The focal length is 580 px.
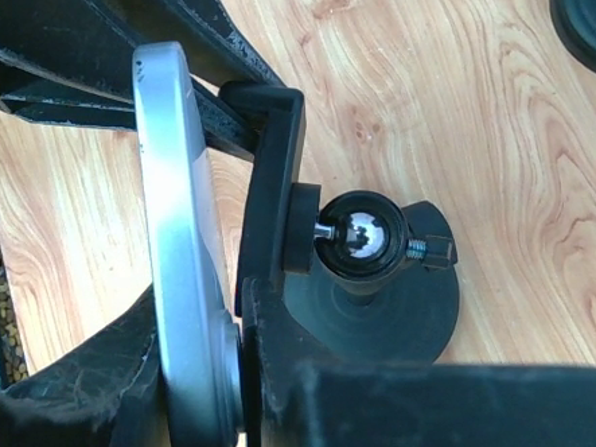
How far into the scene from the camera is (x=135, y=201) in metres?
0.393

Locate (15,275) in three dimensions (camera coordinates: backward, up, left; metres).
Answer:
(-0.400, -0.038, 0.205)

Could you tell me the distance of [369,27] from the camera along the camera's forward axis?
385 millimetres

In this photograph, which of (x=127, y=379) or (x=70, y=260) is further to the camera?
(x=70, y=260)

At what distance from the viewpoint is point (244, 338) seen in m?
0.098

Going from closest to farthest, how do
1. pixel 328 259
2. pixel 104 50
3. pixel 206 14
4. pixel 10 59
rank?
pixel 10 59, pixel 104 50, pixel 206 14, pixel 328 259

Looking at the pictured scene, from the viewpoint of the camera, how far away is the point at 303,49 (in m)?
0.390

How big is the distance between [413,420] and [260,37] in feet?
1.279

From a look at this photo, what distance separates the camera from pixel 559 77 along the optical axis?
36.3 centimetres

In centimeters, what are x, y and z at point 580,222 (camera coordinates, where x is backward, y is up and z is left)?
(-35.0, 0.1, -16.2)

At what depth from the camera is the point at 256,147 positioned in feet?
0.520

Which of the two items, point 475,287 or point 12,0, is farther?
point 475,287

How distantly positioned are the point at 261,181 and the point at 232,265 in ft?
0.741

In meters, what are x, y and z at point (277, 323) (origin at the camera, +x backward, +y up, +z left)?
(-0.102, -0.017, 0.004)

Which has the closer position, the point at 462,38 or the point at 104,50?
the point at 104,50

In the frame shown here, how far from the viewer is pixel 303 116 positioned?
0.162m

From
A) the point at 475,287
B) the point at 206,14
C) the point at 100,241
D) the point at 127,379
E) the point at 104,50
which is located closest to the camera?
the point at 127,379

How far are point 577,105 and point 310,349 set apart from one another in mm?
326

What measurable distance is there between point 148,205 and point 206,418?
0.103 ft

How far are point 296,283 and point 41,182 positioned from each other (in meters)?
0.204

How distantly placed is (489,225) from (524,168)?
0.131 ft

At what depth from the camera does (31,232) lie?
40.3 centimetres

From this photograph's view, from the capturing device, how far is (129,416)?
0.063 meters
